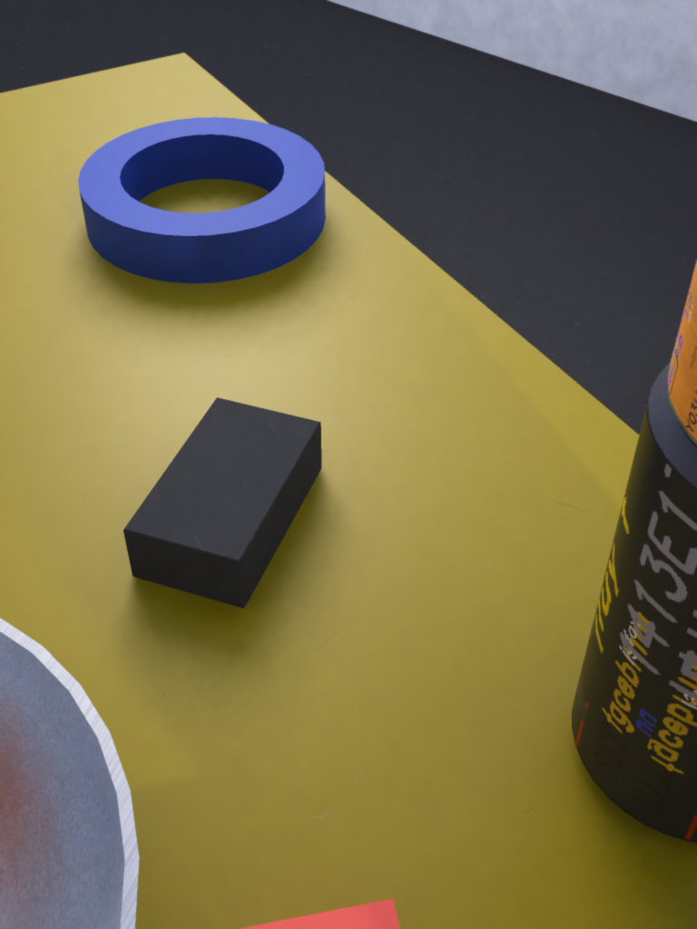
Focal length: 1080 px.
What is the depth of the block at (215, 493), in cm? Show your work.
Physical size ≈ 4.4 cm
Endpoints: (168, 467), (286, 532)
Apparent size = √((286 − 168)² + (532 − 467)²) = 135 px
Distance from the camera = focal length × physical size ÷ apparent size = 1080 × 4.4 ÷ 135 = 35.2 cm
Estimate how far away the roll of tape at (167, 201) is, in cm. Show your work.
Physical size ≈ 10.9 cm
Endpoints: (82, 205), (324, 195)
Apparent size = √((324 − 82)² + (205 − 195)²) = 242 px
Distance from the camera = focal length × physical size ÷ apparent size = 1080 × 10.9 ÷ 242 = 48.6 cm
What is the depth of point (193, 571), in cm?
33.8
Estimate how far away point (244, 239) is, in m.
0.468
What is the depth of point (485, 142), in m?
2.449
